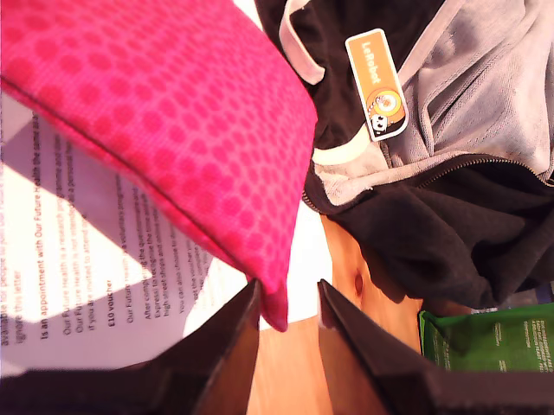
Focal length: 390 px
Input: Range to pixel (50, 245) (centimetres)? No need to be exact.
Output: About 15 centimetres
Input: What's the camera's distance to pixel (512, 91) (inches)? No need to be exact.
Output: About 13 inches
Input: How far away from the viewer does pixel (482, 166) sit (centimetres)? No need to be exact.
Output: About 32 centimetres
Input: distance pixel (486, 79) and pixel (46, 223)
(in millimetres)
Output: About 334 millimetres
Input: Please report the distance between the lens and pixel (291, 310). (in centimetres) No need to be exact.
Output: About 24 centimetres
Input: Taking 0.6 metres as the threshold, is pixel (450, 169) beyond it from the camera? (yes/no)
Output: No
